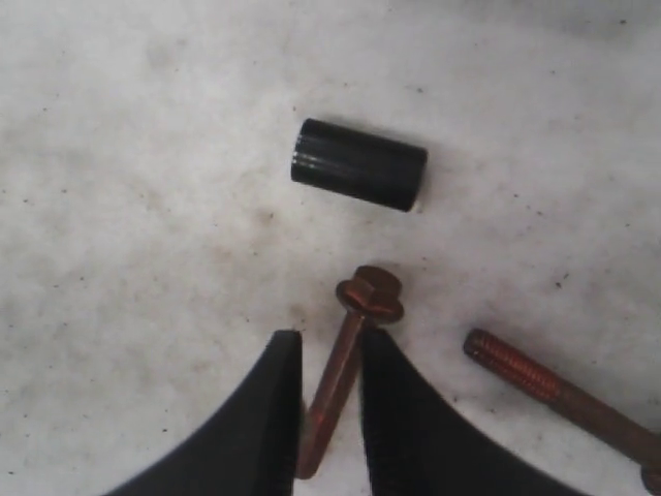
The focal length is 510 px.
- Depth estimate for the surface at [23, 104], please.
- Approximately 6 inches
- Depth estimate for the surface at [32, 39], please.
- Approximately 6 inches
- Depth estimate for the surface at [67, 433], please.
- Approximately 7 inches
